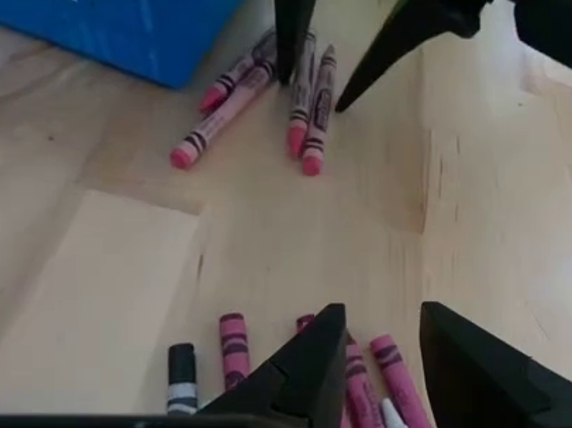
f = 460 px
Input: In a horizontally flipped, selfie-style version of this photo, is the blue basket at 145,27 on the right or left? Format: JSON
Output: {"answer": "right"}
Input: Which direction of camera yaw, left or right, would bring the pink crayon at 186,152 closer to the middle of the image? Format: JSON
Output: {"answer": "left"}
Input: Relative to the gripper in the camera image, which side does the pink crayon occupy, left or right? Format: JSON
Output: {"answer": "left"}
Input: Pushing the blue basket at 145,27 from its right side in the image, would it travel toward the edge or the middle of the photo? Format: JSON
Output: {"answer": "the edge"}
